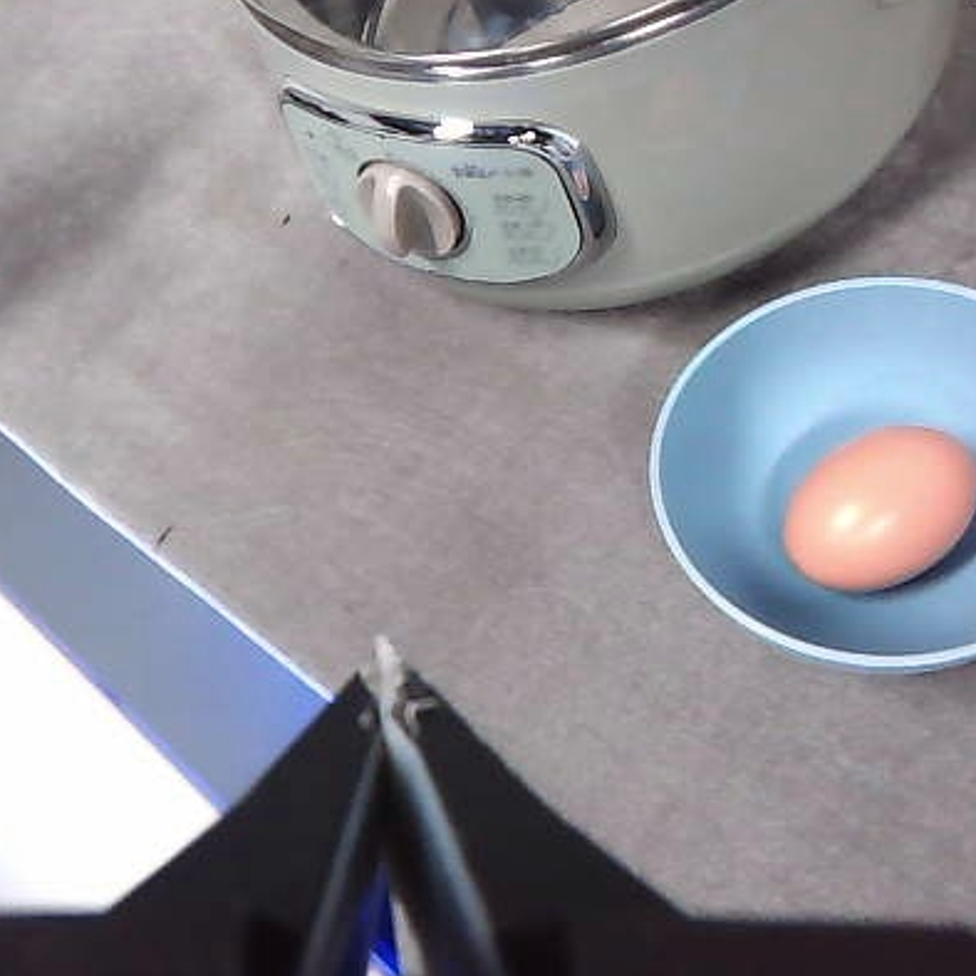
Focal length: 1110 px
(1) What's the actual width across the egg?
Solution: 5.8 centimeters.
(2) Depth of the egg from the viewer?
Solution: 32.2 centimeters.
